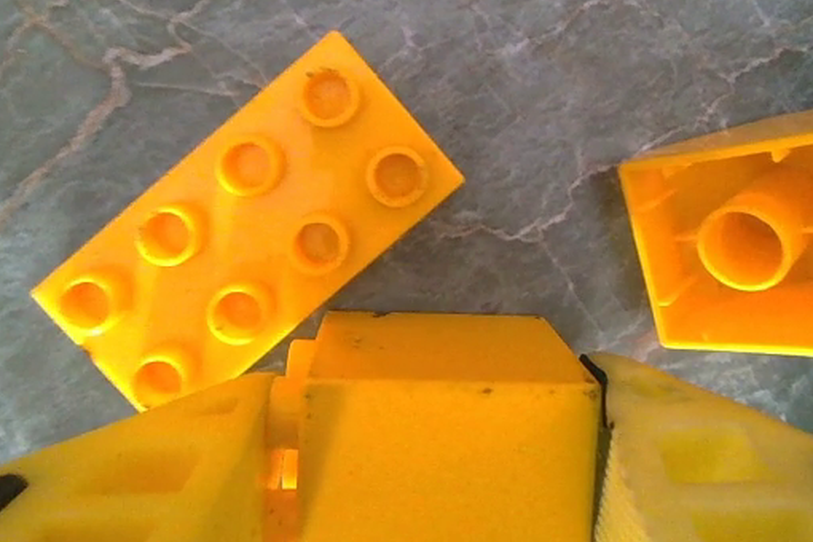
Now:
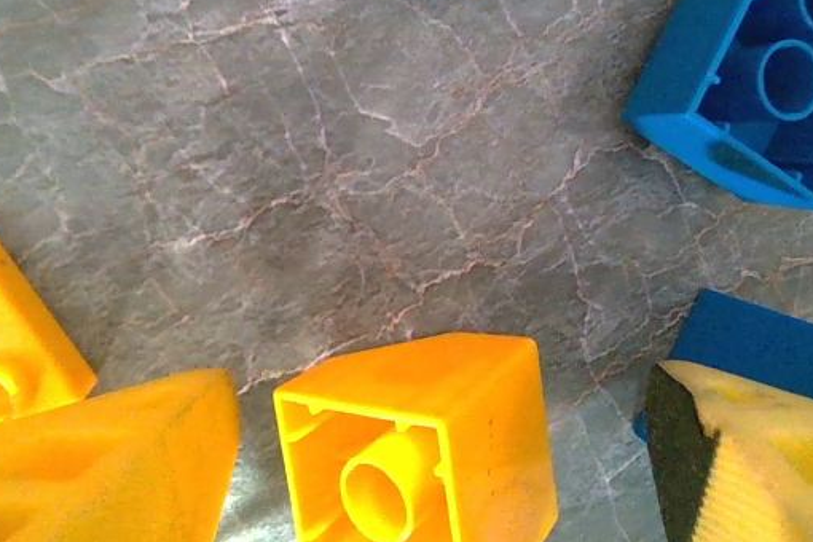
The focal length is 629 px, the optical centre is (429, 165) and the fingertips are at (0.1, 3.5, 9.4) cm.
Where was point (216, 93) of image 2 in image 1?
out of view
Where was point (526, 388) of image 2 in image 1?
out of view
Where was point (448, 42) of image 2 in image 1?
out of view
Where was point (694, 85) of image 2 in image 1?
out of view
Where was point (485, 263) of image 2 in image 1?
[792, 49]
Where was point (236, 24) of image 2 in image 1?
out of view
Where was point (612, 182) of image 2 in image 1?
out of view
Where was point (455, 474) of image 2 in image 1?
out of view
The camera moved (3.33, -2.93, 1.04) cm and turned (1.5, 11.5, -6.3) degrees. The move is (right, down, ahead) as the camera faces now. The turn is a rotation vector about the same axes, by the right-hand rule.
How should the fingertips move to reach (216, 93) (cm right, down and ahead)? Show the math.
Match in image 1: out of view, so can't triangulate
Estimated depth ≈ 10.0 cm
Right of the camera = (x - centre x) × depth / focal length = (216 - 429) × 10.0 / 629 = -3.4 cm
Down from the camera = (y - centre y) × depth / focal length = (93 - 165) × 10.0 / 629 = -1.1 cm
From the fingertips = (right, down, depth) - fingertips = (-3.4, -1.1, 10.0) - (0.1, 3.5, 9.4) = (-3.5, -4.6, 0.6) cm
Would the fingertips close on that exact spot? no
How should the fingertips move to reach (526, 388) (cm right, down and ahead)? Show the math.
Match in image 1: out of view, so can't triangulate
Estimated depth ≈ 9.8 cm
Right of the camera = (x - centre x) × depth / focal length = (526 - 429) × 9.8 / 629 = 1.5 cm
Down from the camera = (y - centre y) × depth / focal length = (388 - 165) × 9.8 / 629 = 3.5 cm
From the fingertips = (right, down, depth) - fingertips = (1.5, 3.5, 9.8) - (0.1, 3.5, 9.4) = (1.4, 0.0, 0.4) cm
Would the fingertips close on that exact spot? yes
